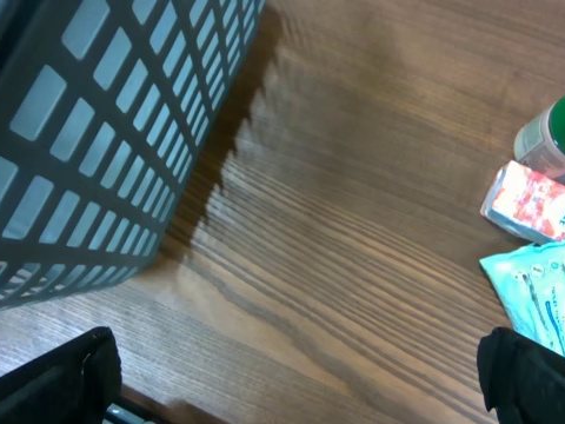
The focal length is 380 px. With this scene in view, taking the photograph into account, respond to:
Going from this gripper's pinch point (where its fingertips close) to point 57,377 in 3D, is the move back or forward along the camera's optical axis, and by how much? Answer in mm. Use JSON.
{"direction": "back", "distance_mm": 20}

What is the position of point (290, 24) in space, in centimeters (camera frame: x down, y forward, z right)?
(-20.7, 42.1, 0.9)

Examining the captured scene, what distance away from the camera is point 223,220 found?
373 mm

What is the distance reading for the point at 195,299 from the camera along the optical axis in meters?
0.357

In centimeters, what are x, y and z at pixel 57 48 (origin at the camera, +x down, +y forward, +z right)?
(-5.7, 13.6, -7.8)

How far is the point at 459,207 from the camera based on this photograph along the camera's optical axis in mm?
363

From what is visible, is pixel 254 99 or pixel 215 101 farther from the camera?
pixel 254 99

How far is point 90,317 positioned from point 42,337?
45 mm

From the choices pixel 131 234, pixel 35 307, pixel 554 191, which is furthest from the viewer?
pixel 35 307

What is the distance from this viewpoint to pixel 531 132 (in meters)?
0.339

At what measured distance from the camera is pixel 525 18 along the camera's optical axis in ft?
1.340

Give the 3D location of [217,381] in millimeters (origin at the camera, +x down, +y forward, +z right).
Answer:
(149, 339, -57)

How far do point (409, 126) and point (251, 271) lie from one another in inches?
8.49

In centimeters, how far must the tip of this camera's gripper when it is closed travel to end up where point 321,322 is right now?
26.2

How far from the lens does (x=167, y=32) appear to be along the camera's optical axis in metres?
0.208

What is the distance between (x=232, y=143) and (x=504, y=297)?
0.295 meters

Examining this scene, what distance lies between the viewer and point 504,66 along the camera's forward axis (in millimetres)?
396

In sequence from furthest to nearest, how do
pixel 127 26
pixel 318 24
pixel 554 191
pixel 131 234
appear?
pixel 318 24
pixel 554 191
pixel 131 234
pixel 127 26

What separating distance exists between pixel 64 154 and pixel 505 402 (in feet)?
0.582

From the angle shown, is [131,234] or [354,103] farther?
[354,103]

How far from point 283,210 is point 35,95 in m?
0.255

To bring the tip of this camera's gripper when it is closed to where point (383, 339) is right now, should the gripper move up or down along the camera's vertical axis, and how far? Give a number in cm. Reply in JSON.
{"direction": "down", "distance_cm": 8.1}

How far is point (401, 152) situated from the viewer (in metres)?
0.380

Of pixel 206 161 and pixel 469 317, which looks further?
pixel 206 161

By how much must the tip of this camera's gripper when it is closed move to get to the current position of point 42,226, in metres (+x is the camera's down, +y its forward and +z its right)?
(-0.028, 0.076, -0.109)

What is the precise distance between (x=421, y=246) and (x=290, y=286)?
13.1 centimetres

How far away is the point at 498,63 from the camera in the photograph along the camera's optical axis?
397mm
